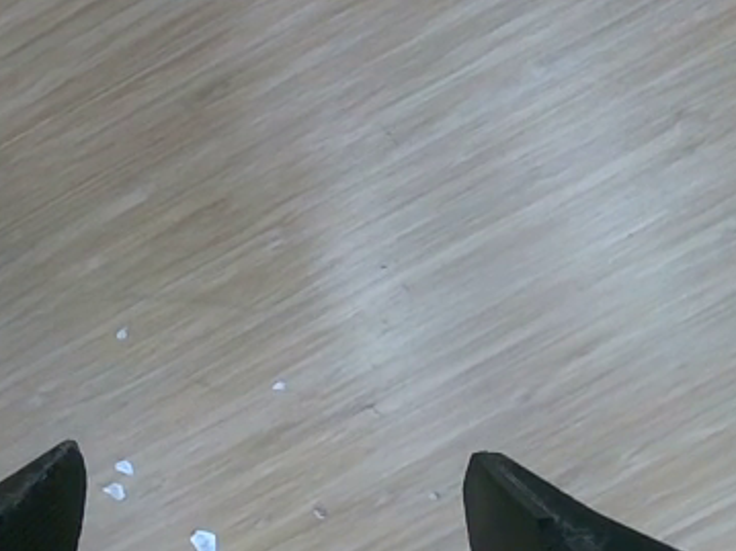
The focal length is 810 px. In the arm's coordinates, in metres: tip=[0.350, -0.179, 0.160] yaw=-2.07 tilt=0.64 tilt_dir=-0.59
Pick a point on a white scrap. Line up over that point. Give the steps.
White scrap: pixel (203, 541)
Where the gripper would land: (255, 320)
Gap right in the picture ≈ -0.021 m
Gap up in the picture ≈ -0.088 m
Picture right, in the arm's axes = (cos(yaw), sin(yaw)) = (cos(-2.07), sin(-2.07)) = (-0.479, -0.878)
Picture up, in the arm's axes = (-sin(yaw), cos(yaw)) = (0.878, -0.479)
Move = gap right × picture right + gap up × picture up = -0.021 × (-0.479, -0.878) + (-0.088) × (0.878, -0.479) = (-0.067, 0.061) m
Goal = tip + move = (0.350, -0.179) + (-0.067, 0.061) = (0.283, -0.118) m
Distance to move = √((-0.067)² + 0.061²) = 0.091 m
Already lined up (within 0.02 m)? 0.091 ≥ 0.02, so no
